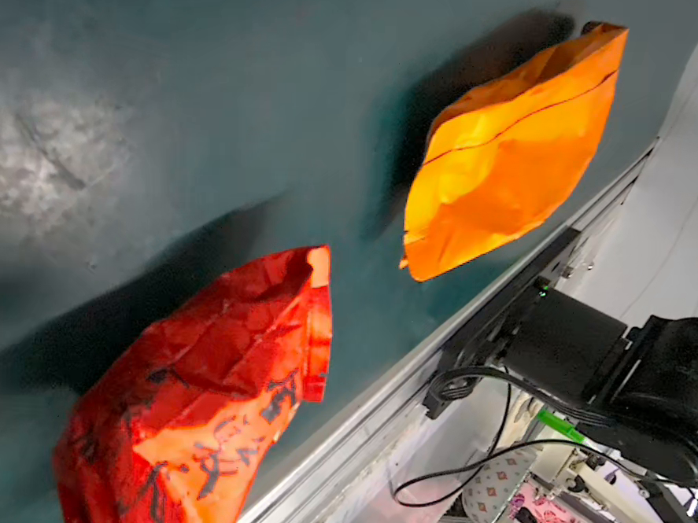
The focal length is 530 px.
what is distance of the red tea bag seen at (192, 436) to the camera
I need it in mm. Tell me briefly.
96 mm from the camera.
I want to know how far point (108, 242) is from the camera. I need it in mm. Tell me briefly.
It's about 93 mm away.
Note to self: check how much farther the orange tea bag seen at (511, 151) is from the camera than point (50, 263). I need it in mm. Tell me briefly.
Close to 124 mm.
